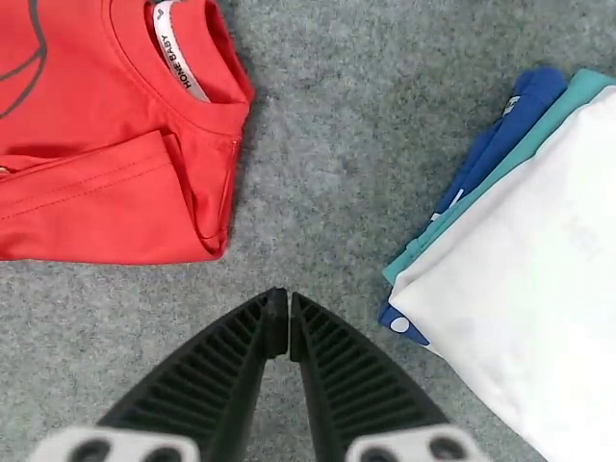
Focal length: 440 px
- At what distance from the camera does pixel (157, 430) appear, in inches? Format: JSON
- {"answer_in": 3.1}
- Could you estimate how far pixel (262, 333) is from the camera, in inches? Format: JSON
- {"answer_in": 4.6}
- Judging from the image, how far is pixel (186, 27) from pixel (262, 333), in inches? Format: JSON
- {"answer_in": 6.5}
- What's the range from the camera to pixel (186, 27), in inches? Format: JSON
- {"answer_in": 8.4}
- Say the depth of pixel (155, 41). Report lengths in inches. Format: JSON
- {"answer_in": 8.7}
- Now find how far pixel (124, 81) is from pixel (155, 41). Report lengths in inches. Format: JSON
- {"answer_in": 1.1}
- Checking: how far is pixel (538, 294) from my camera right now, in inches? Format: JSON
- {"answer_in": 8.3}
